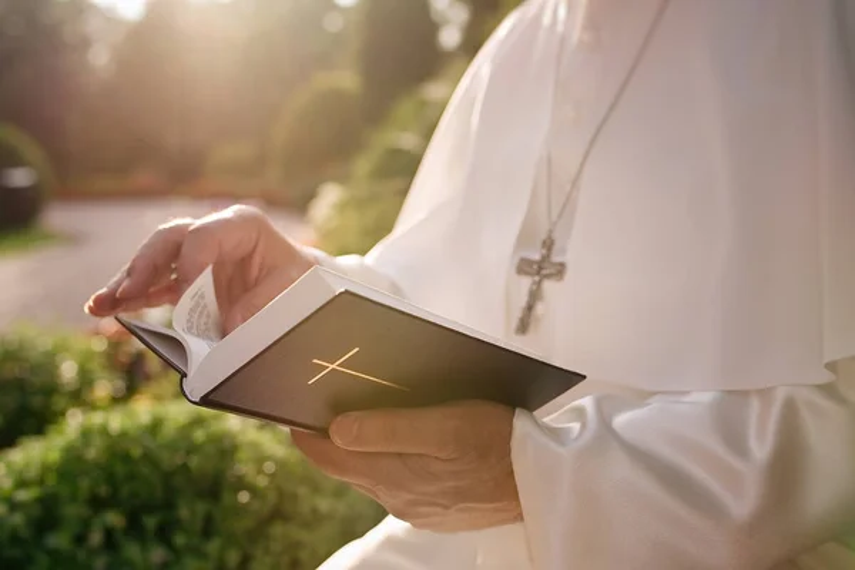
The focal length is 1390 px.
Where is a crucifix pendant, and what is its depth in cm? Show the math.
Pixel: (537, 280)
Edge pixels: (519, 334), (550, 231)
Apparent span = √((550 - 519)² + (334 - 231)²) = 108 px
Actual span ≈ 6.9 cm
Distance = focal length · actual span / apparent span = 1390 · 6.9 / 108 = 88.8 cm
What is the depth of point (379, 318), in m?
0.673
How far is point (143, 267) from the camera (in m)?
0.900
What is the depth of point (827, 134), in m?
0.791
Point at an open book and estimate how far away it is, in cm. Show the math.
Pixel: (339, 354)
Edge pixels: (121, 324), (579, 375)
Apparent span = √((579 - 121)² + (375 - 324)²) = 461 px
Actual span ≈ 23.3 cm
Distance = focal length · actual span / apparent span = 1390 · 23.3 / 461 = 70.3 cm
